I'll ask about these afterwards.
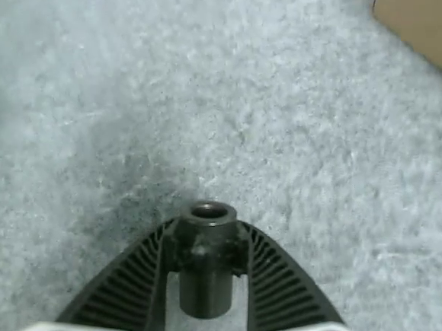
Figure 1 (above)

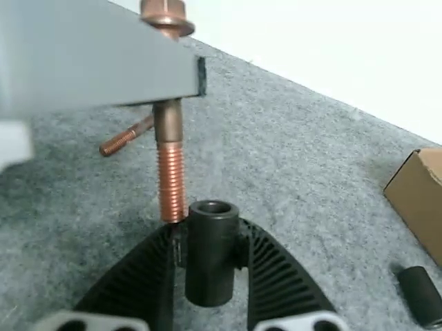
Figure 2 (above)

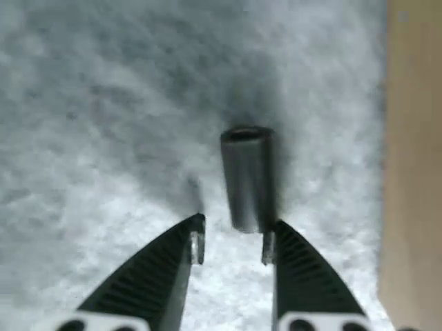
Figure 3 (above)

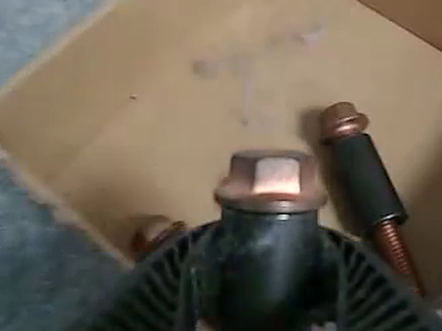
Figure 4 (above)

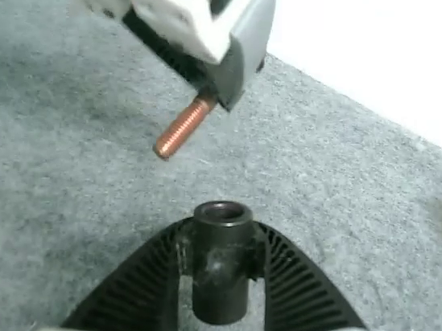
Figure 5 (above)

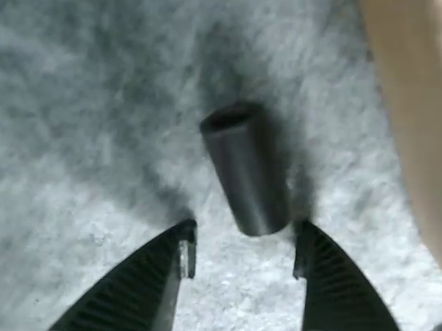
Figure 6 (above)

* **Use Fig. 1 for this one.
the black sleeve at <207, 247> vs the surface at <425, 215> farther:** surface at <425, 215>
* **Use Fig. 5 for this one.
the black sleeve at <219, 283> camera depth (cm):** 10.4
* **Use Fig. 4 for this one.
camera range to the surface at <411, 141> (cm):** 24.2
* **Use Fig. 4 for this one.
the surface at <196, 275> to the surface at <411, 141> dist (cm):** 15.9
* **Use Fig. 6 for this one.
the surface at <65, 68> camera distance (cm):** 9.8
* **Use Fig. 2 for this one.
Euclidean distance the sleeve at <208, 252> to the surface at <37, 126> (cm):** 20.3
